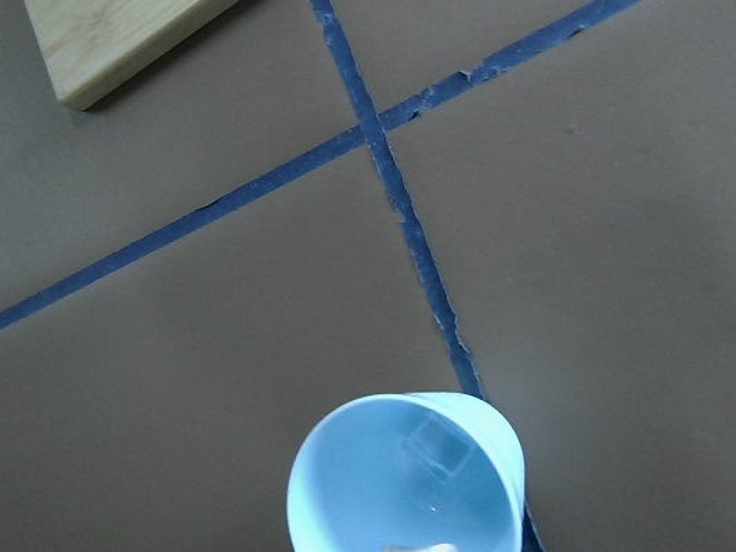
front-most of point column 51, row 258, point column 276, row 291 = Point column 276, row 291
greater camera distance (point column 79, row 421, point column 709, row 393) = Point column 79, row 421
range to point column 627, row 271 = 25.8 cm
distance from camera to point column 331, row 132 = 30.7 cm
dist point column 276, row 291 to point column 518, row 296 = 11.7 cm
